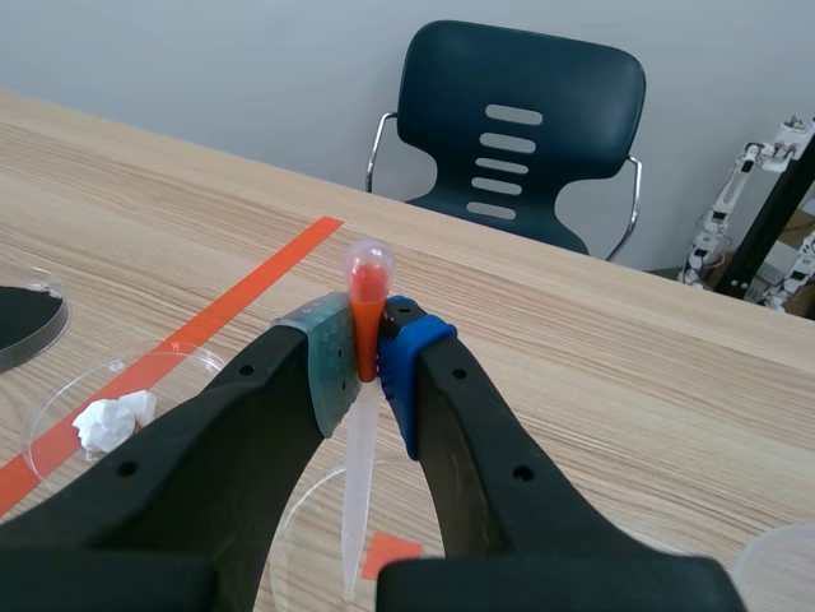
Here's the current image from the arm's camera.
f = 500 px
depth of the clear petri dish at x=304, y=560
198 mm

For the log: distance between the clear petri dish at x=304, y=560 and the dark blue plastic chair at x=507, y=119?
913 mm

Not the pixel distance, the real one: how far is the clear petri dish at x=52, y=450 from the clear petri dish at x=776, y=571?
275 mm

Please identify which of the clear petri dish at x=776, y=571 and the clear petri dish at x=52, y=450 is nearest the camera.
The clear petri dish at x=776, y=571

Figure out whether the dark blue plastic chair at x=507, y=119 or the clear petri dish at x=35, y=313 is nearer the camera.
The clear petri dish

